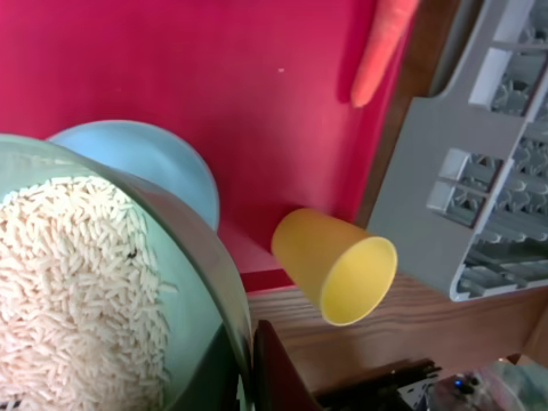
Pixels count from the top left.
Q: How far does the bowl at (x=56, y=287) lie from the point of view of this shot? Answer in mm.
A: 124 mm
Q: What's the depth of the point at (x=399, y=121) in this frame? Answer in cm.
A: 36.4 cm
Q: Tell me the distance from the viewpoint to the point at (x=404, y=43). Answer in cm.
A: 31.0 cm
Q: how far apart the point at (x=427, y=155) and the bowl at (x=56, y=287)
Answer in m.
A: 0.322 m
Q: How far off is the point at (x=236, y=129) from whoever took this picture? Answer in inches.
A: 10.7 in
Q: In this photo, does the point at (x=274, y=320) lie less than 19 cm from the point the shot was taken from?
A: No
